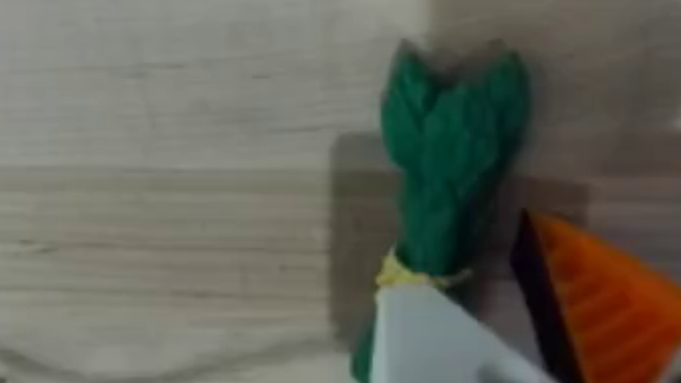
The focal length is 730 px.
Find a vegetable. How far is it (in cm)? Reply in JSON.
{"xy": [444, 180], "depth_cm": 17.3}
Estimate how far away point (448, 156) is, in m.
0.171
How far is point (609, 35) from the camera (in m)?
0.174
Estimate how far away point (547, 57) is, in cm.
17.7
